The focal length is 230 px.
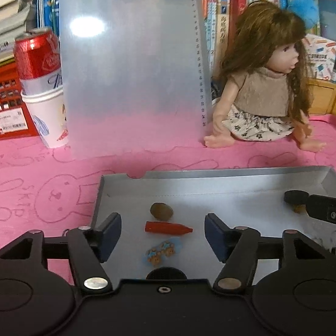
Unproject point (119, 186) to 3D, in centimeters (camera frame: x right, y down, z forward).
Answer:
(-5.4, 2.1, 25.0)

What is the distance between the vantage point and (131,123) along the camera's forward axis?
331mm

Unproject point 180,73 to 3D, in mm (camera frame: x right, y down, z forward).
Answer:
(19, -145, 329)

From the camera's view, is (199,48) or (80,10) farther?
(199,48)

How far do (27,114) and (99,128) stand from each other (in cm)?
15.9

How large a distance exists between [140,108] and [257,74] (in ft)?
0.63

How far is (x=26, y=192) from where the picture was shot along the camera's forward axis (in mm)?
260

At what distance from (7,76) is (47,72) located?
0.366 ft

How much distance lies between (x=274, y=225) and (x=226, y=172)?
0.08 meters

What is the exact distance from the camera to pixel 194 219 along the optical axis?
0.23 metres

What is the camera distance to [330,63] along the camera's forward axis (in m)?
0.38

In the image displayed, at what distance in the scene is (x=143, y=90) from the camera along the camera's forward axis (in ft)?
1.06

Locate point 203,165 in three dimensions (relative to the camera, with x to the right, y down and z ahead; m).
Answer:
(0.049, -0.004, 0.313)

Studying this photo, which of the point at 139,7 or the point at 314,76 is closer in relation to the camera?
the point at 139,7

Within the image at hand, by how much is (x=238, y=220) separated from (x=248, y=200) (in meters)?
0.03

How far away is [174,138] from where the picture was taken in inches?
13.66

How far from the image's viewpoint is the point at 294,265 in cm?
6.4

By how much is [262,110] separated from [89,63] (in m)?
0.28

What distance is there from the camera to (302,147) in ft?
1.14

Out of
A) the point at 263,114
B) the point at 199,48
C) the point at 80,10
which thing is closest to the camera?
the point at 80,10

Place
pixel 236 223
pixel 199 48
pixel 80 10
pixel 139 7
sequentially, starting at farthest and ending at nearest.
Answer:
pixel 199 48 > pixel 139 7 > pixel 80 10 > pixel 236 223

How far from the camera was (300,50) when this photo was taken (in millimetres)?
293

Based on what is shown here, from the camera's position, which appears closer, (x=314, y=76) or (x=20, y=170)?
(x=20, y=170)
